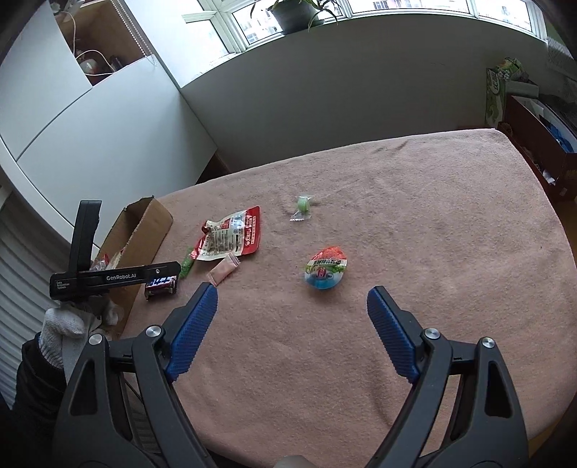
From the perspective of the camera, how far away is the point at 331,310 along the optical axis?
0.187 meters

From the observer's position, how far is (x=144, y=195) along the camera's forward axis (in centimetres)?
55.9

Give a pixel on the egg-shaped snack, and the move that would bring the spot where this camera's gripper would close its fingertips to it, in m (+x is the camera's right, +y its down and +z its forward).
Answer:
[326,268], offset (0.033, 0.001, 0.067)

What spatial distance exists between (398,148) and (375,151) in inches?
1.34

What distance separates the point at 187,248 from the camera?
12.81 inches

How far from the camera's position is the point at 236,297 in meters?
0.236

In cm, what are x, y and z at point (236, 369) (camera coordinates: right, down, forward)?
(-5.2, 13.9, 18.1)

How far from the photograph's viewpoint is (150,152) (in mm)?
576

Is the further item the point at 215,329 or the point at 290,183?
the point at 290,183

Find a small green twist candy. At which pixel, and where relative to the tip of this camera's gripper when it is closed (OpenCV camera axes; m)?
[303, 205], offset (0.016, -0.063, 0.141)

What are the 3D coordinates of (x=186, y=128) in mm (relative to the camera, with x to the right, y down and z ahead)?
(-391, -379, 725)

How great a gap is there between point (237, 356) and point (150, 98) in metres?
0.792

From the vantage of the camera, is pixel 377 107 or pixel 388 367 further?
pixel 377 107

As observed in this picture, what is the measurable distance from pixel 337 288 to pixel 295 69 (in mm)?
682

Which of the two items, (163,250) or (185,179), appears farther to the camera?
(185,179)

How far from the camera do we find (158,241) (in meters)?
0.361

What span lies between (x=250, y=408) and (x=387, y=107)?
2.734 feet

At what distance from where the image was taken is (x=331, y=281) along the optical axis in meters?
0.191

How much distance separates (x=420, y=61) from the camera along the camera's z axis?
45.7 centimetres
